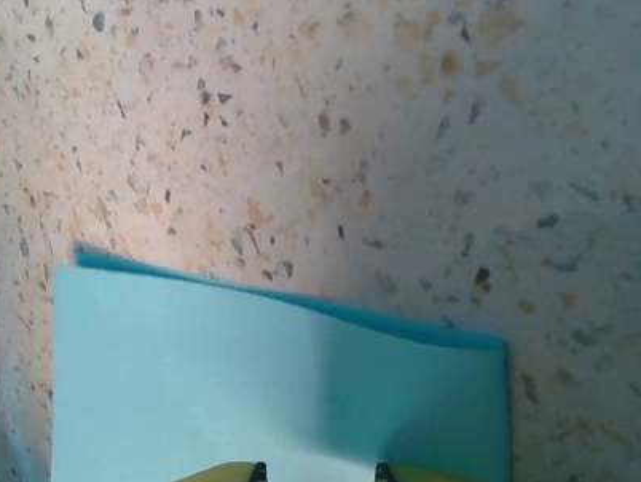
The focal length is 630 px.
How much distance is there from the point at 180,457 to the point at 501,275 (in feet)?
0.260

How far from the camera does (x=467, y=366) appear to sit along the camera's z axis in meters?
0.078

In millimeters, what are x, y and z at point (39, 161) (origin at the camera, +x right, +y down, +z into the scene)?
(-59, -16, 130)

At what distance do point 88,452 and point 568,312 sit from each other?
0.395 ft

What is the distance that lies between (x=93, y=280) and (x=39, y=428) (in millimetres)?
67

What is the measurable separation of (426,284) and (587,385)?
0.022 metres

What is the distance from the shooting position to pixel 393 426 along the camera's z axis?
0.087 meters

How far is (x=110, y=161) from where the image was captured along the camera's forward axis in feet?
0.374

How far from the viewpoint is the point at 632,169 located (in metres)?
0.061

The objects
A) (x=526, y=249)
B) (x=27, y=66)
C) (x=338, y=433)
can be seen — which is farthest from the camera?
(x=27, y=66)

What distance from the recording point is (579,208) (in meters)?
0.065

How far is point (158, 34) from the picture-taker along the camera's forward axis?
0.097 m

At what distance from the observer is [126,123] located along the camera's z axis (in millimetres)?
109

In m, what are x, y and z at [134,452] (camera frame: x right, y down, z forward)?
(-0.040, 0.046, 0.132)

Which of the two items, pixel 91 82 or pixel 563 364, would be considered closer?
pixel 563 364

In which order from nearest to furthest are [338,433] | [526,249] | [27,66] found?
1. [526,249]
2. [338,433]
3. [27,66]

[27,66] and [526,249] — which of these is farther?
[27,66]

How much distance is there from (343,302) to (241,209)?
0.022 meters

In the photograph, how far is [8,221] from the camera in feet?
0.478

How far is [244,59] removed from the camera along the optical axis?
88 millimetres

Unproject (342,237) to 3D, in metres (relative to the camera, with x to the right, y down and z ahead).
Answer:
(0.003, 0.000, 0.086)

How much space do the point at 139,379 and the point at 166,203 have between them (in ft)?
0.130

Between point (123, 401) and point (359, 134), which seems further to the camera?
point (123, 401)
